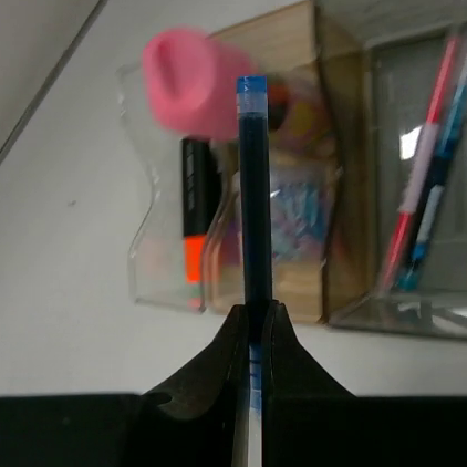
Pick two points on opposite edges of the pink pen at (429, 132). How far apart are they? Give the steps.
Actual size ≈ 14.7 cm
Edge pixels: (383, 293), (457, 36)
Apparent size = √((457 - 383)² + (293 - 36)²) = 267 px
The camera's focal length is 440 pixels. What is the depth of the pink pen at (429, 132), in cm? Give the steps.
Depth = focal length · actual size / apparent size = 440 · 14.7 / 267 = 24.2 cm
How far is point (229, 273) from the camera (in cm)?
26.3
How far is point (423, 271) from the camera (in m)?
0.252
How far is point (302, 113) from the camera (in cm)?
22.2
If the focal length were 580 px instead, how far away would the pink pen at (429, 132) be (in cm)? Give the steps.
Depth = focal length · actual size / apparent size = 580 · 14.7 / 267 = 31.9 cm
